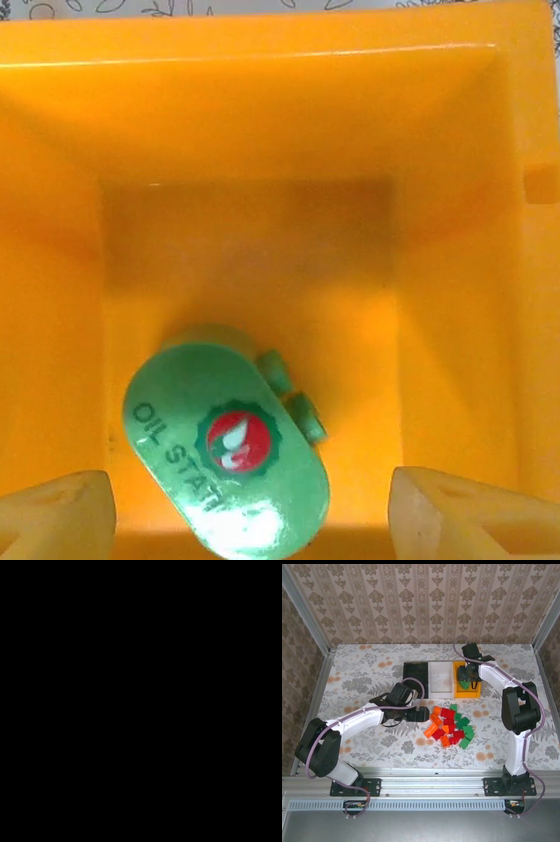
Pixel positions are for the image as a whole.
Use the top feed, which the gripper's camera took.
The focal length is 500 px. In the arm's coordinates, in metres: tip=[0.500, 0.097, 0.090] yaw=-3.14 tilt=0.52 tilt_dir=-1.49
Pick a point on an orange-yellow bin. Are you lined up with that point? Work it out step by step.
Orange-yellow bin: at (16, 254)
Where the gripper would land: (254, 465)
Error right in the picture ≈ -0.053 m
Error up in the picture ≈ 0.049 m
Picture right, in the arm's axes = (cos(yaw), sin(yaw)) = (cos(-3.14), sin(-3.14)) = (-1.000, -0.002)
Picture up, in the arm's axes = (-sin(yaw), cos(yaw)) = (0.002, -1.000)
Move = error right × picture right + error up × picture up = -0.053 × (-1.000, -0.002) + 0.049 × (0.002, -1.000) = (0.053, -0.049) m
Goal = tip + move = (0.500, 0.097) + (0.053, -0.049) = (0.553, 0.048) m
Distance to move = √(0.053² + (-0.049)²) = 0.072 m
Lined up (within 0.02 m)? 0.072 ≥ 0.02, so no
